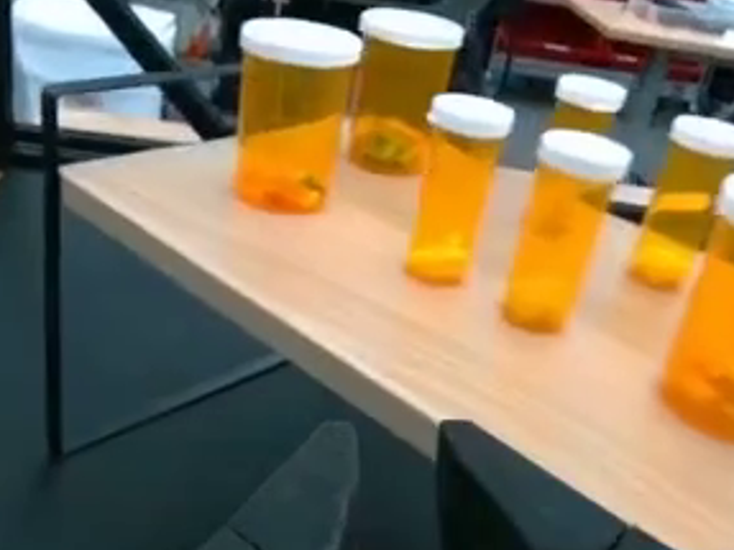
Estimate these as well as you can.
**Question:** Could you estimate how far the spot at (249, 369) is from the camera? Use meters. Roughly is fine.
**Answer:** 0.48 meters or so.

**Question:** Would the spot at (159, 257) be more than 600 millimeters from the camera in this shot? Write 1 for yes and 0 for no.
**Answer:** 0

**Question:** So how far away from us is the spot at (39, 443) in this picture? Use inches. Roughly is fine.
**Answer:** 16 inches from the camera.

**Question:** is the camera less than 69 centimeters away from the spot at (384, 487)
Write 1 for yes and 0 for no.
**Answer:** 1

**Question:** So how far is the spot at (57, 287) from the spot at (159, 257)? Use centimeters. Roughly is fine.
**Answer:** It comes to 8 centimeters.

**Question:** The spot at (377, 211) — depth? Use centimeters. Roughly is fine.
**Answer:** Close to 35 centimeters.

